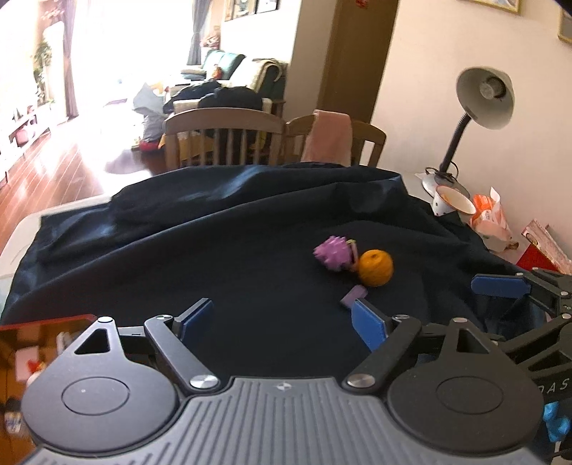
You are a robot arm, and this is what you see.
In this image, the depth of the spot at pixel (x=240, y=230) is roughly 0.383 meters.
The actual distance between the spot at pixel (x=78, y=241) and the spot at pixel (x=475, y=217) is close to 0.809 meters.
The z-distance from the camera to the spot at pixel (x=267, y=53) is 2.014 meters.
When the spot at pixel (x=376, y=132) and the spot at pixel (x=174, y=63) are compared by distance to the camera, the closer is the spot at pixel (x=376, y=132).
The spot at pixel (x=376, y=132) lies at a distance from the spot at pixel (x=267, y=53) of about 1.682 meters.
